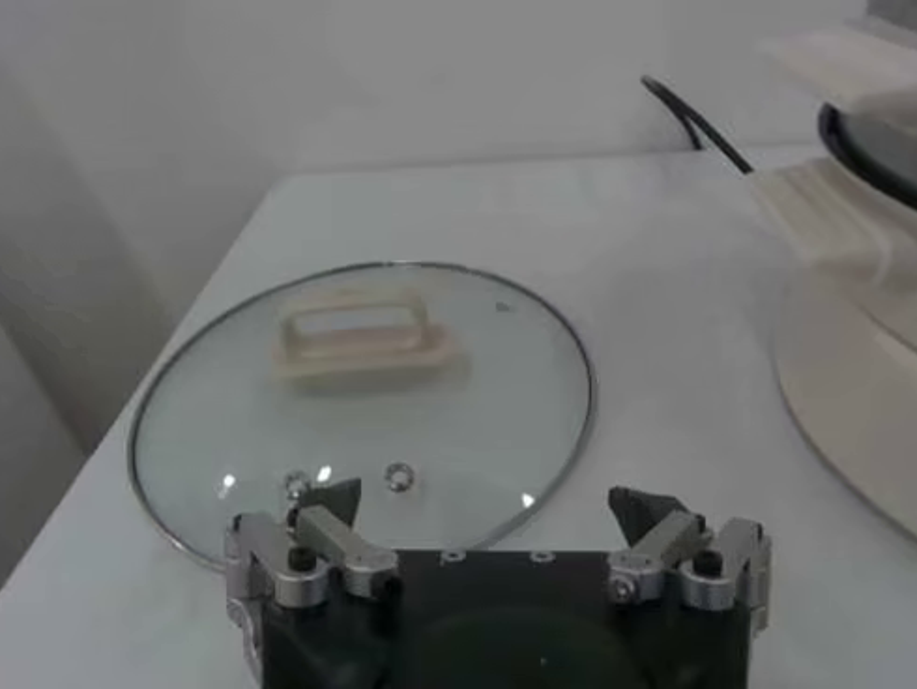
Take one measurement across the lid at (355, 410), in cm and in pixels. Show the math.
Physical size: about 27.5 cm
Edges: (134, 427), (595, 392)
Apparent size = sqrt((595 - 134)^2 + (427 - 392)^2) = 462 px
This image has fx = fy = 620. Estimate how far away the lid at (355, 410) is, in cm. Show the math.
Depth = focal length * physical size / apparent size = 620 * 27.5 / 462 = 36.9 cm
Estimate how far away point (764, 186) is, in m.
0.281
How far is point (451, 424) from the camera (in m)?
0.349
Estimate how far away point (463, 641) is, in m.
0.128
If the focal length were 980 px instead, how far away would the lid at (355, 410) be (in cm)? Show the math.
Depth = focal length * physical size / apparent size = 980 * 27.5 / 462 = 58.3 cm
